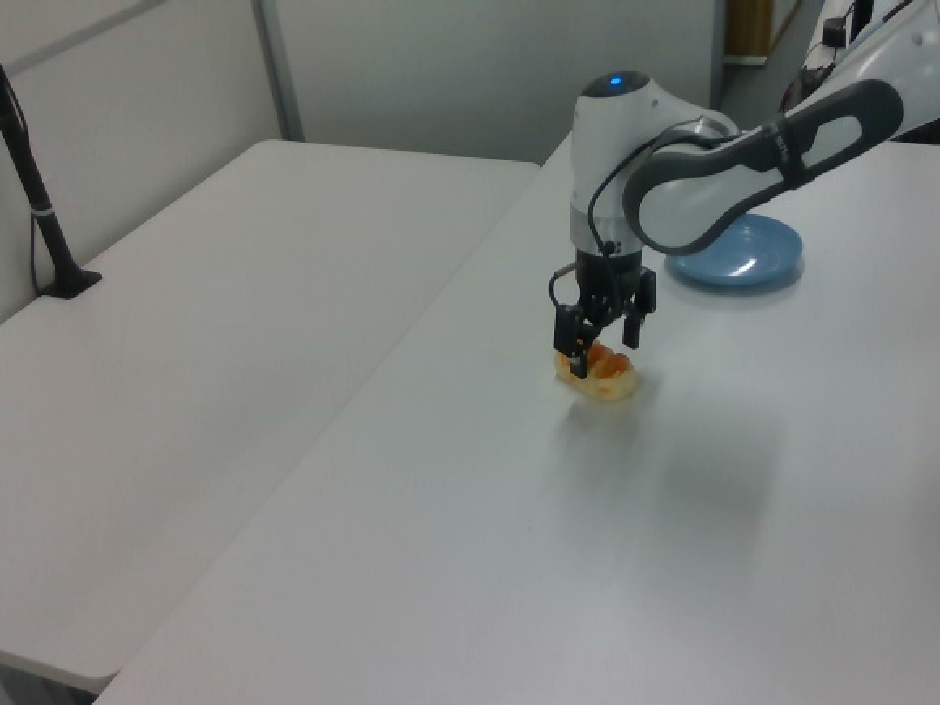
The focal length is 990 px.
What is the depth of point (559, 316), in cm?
112.2
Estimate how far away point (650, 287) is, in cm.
118.1
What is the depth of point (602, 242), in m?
1.060
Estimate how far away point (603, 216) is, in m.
1.042
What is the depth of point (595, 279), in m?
1.100
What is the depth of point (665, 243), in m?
0.943
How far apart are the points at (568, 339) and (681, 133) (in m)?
0.270
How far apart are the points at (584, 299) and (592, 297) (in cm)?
1.1
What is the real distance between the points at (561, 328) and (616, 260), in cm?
10.2
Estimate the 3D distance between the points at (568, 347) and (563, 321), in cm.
3.1
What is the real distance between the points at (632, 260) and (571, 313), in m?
0.090
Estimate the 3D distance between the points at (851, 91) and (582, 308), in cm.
38.6
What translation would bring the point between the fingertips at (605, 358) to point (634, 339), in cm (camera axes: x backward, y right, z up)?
-0.8, 3.7, 2.4
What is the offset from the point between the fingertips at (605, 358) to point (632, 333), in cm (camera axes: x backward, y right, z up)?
-0.5, 3.4, 3.2
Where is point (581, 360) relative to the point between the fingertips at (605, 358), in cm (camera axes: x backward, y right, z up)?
4.6, -3.3, -0.3
